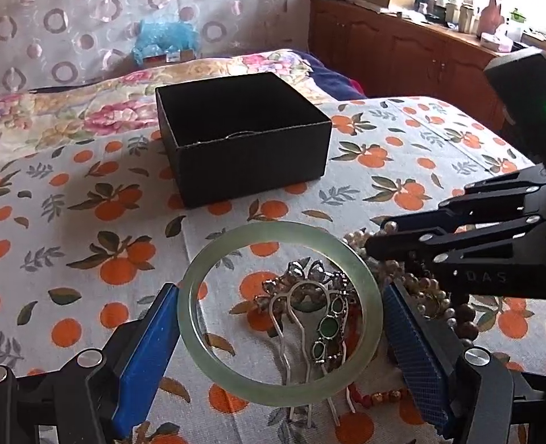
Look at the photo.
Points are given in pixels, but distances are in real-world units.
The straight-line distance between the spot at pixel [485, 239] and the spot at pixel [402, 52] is 166.2 centimetres.
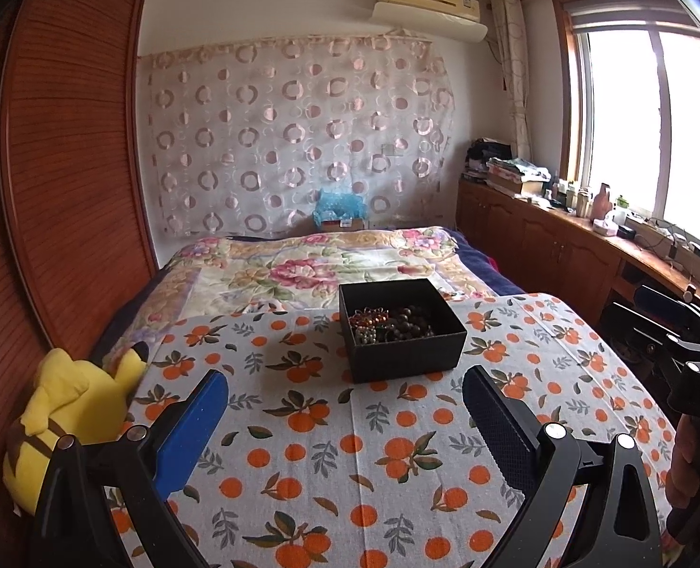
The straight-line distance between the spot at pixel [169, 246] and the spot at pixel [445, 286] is 203.2 centimetres.
